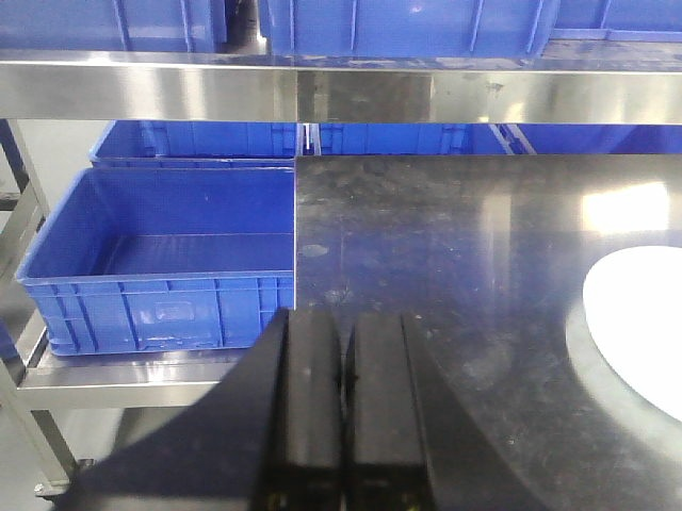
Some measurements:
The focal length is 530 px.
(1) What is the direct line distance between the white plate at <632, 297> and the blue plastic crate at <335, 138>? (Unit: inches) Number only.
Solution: 32.1
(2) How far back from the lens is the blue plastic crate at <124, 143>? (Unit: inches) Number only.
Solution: 46.9
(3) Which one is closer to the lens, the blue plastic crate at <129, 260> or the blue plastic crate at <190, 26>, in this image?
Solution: blue plastic crate at <190, 26>
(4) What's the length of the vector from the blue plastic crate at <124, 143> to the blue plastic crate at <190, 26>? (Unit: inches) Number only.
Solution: 28.3
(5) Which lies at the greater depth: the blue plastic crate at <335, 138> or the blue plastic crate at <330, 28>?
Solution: blue plastic crate at <335, 138>
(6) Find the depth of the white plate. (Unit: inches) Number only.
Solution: 15.8
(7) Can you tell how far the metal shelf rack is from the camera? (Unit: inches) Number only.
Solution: 21.5
